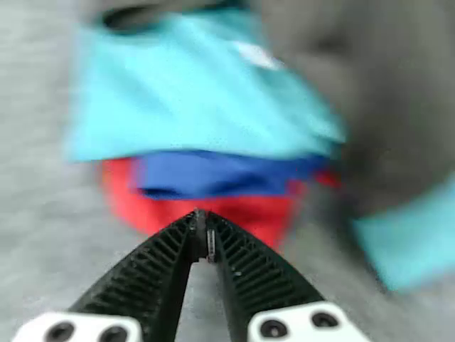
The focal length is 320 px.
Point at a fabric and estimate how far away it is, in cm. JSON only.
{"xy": [178, 174], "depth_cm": 15.2}
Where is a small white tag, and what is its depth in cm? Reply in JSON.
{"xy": [254, 53], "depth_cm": 17.8}
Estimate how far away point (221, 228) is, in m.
0.120
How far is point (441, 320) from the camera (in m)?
0.149
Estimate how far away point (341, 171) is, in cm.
16.4
